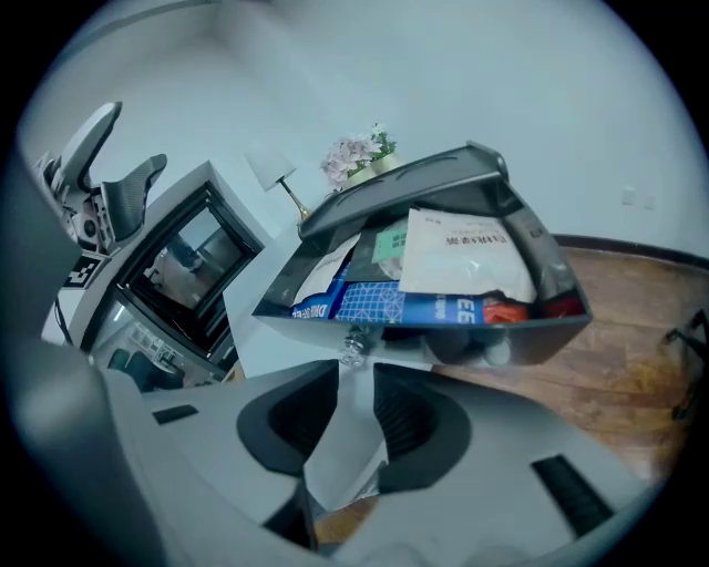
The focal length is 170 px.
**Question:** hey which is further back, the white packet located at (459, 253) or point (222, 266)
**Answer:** Point (222, 266)

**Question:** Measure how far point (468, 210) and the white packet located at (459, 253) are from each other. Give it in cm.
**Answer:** 5.8cm

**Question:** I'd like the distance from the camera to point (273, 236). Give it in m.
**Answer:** 0.919m

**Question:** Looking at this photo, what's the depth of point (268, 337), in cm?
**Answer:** 21.6cm

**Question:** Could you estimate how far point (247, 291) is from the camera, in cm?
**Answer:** 43.3cm

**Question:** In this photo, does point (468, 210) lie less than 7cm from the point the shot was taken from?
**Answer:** No

